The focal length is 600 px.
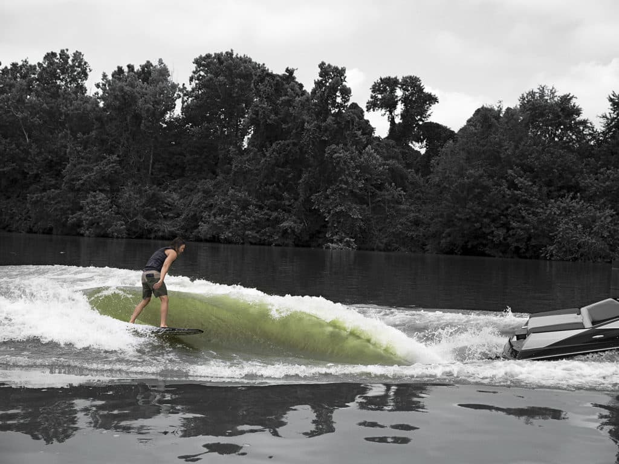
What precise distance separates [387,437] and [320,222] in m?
57.2

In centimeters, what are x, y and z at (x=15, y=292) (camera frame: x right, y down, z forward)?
(-756, 156, 1550)

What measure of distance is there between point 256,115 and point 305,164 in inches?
301

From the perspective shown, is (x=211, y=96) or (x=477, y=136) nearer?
(x=477, y=136)

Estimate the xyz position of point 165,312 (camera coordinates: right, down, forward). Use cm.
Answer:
(-286, 159, 1196)

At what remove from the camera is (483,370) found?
9938 mm

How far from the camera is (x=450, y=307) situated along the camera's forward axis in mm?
18875

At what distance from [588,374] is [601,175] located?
50908 millimetres

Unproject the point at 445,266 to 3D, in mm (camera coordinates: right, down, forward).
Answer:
(8850, 2227, 39344)

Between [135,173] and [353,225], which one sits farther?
[135,173]

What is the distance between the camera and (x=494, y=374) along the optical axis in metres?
9.70

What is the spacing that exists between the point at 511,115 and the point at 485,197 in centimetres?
933

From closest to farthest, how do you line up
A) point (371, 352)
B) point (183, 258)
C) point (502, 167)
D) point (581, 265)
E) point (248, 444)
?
1. point (248, 444)
2. point (371, 352)
3. point (183, 258)
4. point (581, 265)
5. point (502, 167)

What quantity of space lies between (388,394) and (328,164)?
178 ft

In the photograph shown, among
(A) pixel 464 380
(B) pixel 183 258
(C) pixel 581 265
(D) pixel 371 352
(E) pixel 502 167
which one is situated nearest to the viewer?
(A) pixel 464 380

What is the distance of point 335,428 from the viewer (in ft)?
22.2

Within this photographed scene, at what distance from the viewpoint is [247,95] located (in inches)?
2879

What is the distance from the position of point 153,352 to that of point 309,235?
5303cm

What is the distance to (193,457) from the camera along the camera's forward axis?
5.75 meters

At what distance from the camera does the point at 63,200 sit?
227 feet

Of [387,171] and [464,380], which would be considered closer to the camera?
[464,380]

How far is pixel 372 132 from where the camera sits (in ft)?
244

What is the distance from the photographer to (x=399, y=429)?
676 cm
